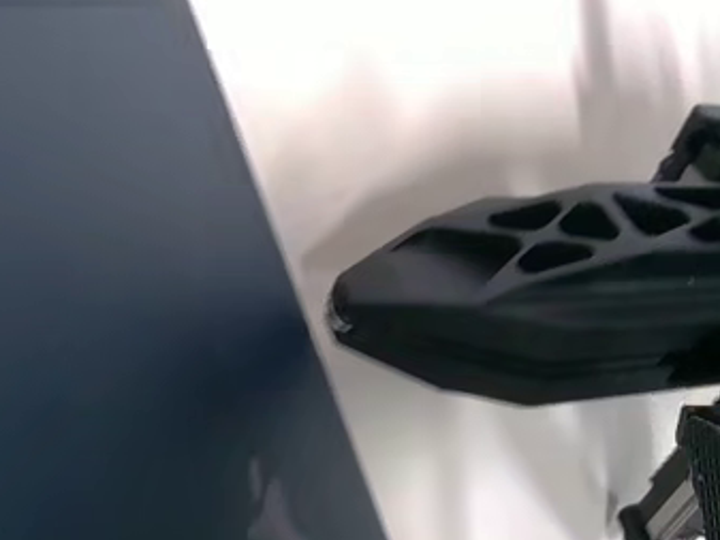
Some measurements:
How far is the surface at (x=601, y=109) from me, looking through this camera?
186 millimeters, roughly.

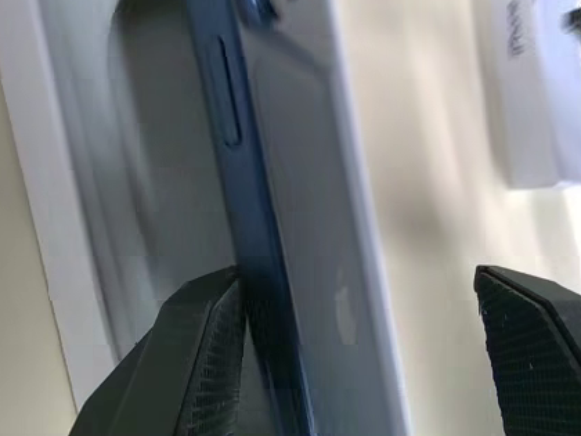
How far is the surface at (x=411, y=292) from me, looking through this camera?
210 millimeters, roughly.

